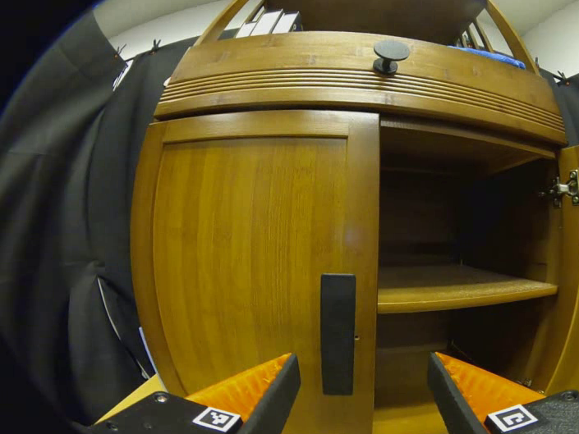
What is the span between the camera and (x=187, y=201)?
0.875ft

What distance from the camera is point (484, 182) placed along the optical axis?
1.387 ft

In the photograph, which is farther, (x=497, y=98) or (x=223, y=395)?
(x=497, y=98)

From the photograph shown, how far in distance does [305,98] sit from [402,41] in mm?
173

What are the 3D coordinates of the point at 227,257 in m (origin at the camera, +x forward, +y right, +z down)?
(0.259, -0.064, 0.044)

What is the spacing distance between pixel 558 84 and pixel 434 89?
3.514ft

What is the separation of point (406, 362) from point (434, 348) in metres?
0.116

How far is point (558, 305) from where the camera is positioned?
188 millimetres

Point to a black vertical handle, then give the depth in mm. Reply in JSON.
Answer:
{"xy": [337, 334], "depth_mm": 208}

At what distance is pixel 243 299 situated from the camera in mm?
255

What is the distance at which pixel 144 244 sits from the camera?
268 millimetres

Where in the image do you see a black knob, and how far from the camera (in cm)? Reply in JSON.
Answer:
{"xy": [389, 53], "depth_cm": 21.2}

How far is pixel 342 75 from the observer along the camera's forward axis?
0.826 feet

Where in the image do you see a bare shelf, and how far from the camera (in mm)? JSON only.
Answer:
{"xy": [459, 288], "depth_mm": 283}

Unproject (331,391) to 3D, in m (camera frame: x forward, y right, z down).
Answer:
(0.205, 0.027, 0.196)

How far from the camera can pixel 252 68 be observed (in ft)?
0.889

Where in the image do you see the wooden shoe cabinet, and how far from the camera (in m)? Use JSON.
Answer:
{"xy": [351, 79], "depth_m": 0.250}

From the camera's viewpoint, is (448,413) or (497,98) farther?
(497,98)

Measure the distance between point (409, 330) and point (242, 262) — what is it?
0.538 meters

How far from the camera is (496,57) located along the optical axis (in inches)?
9.58
